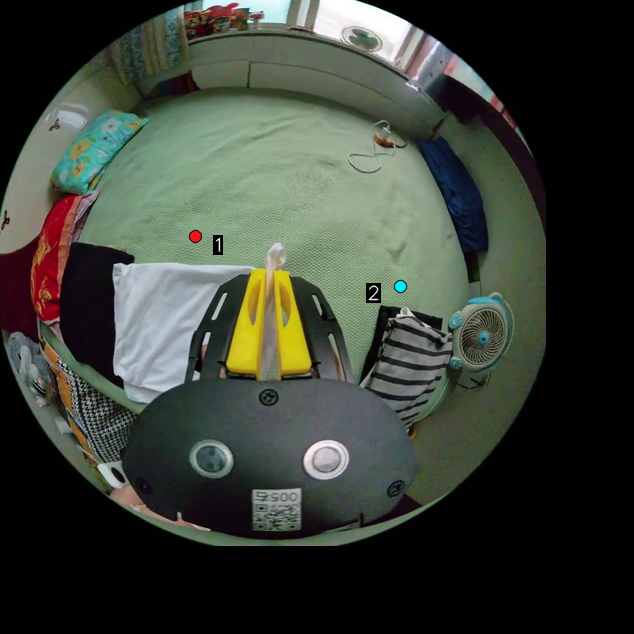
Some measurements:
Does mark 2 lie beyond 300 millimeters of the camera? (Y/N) Y.
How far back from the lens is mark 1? Around 354 millimeters.
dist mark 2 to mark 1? Around 566 millimeters.
